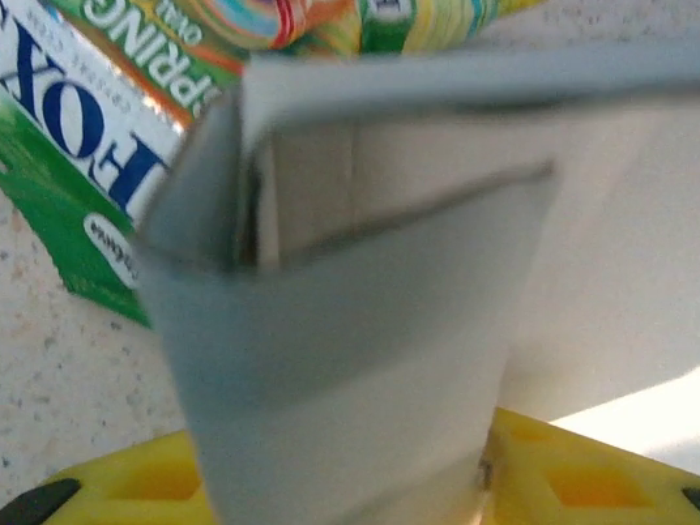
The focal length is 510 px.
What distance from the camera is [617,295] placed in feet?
0.478

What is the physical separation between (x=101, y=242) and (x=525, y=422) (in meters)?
0.119

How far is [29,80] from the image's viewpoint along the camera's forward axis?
13.7 cm

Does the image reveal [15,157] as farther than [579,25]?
No

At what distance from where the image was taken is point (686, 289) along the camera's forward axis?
149 mm

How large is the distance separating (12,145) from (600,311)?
0.565ft

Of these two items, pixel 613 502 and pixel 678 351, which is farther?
pixel 678 351

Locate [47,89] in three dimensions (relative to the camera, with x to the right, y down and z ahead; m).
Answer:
(-0.080, -0.046, 0.135)

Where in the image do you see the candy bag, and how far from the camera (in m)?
[72, 92], 0.133 m

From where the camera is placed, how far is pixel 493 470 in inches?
2.93

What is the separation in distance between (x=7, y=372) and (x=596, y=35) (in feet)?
0.718

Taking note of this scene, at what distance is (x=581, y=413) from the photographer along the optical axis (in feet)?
0.459

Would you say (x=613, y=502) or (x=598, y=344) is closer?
(x=613, y=502)

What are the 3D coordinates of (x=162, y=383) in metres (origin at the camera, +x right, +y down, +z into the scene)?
(-0.050, 0.032, 0.139)

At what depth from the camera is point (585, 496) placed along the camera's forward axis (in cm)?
7.0

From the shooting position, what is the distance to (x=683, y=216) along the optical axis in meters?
0.148

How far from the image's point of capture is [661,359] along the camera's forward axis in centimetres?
14.6

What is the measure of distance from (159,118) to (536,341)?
4.62 inches
